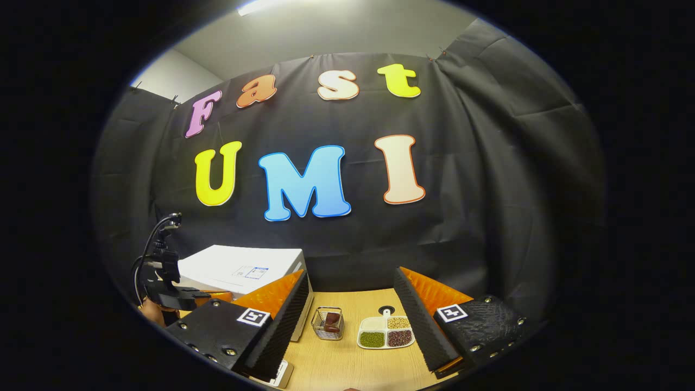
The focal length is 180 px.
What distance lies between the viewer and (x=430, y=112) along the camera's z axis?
62.8 cm

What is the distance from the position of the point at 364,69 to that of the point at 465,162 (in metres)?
0.69

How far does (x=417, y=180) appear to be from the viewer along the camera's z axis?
642 mm

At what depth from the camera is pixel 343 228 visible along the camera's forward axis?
0.65 metres

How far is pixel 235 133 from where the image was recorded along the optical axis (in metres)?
0.60

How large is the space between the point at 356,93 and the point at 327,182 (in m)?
0.47

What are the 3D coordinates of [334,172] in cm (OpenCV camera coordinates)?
(-5.3, -11.3, 64.1)

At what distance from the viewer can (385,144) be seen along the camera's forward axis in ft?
2.10

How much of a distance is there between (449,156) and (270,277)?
789mm

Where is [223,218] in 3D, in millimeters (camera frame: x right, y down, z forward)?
(-552, 95, 618)

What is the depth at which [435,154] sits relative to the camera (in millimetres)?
634

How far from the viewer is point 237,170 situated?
0.62 m

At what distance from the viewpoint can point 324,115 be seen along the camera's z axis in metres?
0.63

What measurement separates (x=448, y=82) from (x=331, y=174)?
82.6cm
